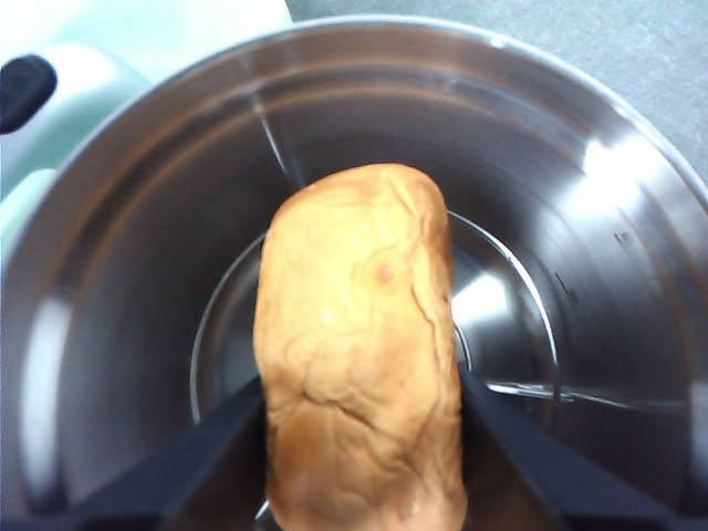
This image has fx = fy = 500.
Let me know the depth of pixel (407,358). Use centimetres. About 9.0 cm.
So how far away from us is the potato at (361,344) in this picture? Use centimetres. About 8.9 cm.
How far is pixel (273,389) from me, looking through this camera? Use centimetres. About 9.4 cm.
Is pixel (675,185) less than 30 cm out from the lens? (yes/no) Yes.
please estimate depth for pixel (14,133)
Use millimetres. About 128 mm.
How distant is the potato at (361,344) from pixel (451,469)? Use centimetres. About 2.9 cm.
